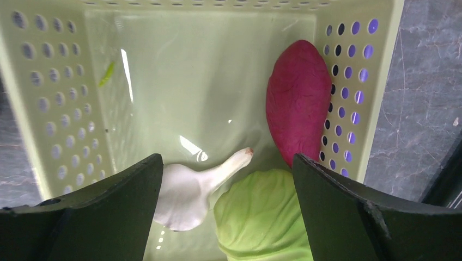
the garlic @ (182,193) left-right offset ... 1.6 in left
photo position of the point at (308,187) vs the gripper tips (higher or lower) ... Lower
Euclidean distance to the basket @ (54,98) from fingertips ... 4.5 in
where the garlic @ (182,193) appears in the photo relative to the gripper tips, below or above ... Below
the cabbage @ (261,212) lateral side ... Right
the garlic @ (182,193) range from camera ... 8.4 in
